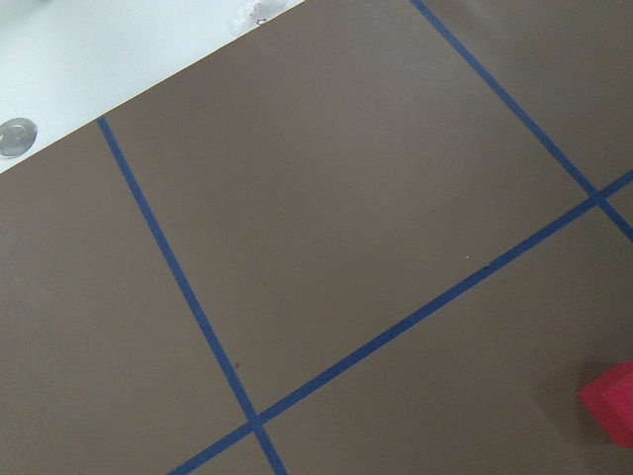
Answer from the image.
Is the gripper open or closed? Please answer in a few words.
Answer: No gripper is visible.
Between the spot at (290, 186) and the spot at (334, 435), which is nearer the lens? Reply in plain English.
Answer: the spot at (334, 435)
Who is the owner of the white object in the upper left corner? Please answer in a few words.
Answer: Cannot tell from the photo.
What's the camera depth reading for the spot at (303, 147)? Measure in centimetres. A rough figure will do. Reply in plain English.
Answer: Around 52 centimeters.
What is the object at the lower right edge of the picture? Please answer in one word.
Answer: Block
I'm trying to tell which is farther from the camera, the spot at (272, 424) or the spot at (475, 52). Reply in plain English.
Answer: It's the spot at (475, 52).
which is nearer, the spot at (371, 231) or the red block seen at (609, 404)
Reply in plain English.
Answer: The nearer one is the red block seen at (609, 404).
